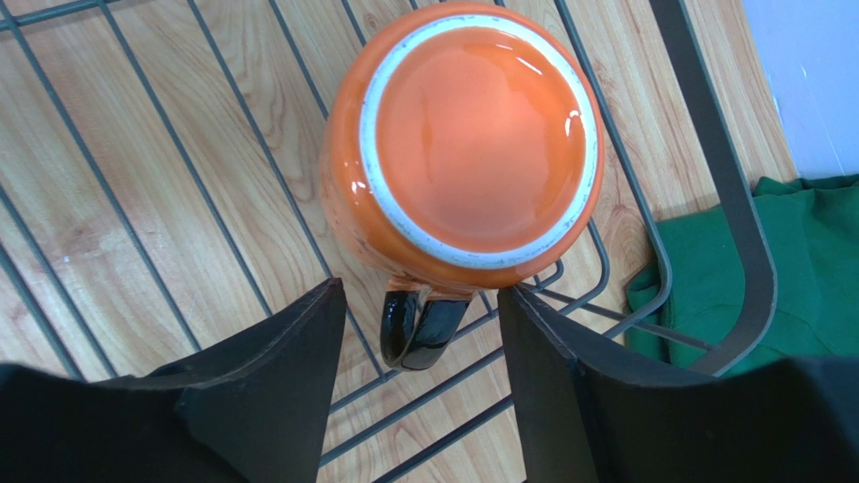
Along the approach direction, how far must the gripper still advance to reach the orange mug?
0.3 inches
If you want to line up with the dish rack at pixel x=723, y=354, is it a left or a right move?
right
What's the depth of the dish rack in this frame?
5.6 inches
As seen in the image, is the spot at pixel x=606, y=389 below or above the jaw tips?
below
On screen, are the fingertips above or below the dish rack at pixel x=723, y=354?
above
